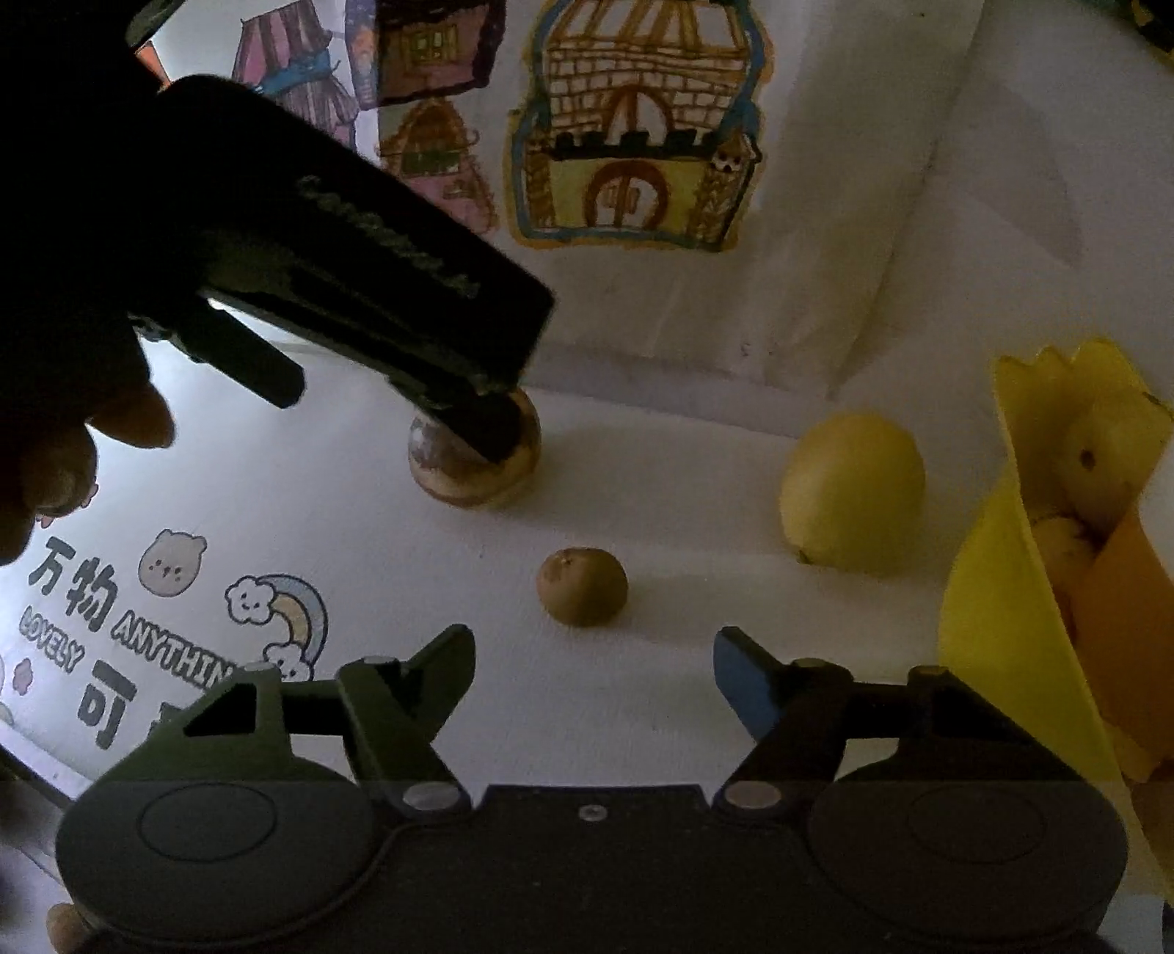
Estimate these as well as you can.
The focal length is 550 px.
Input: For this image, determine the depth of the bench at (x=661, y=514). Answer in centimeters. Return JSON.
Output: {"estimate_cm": 21.3}
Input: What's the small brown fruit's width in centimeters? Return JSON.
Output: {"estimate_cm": 3.0}
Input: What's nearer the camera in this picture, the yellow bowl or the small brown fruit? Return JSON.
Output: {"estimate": "yellow bowl"}
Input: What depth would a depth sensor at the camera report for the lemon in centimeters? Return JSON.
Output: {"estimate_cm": 17.2}
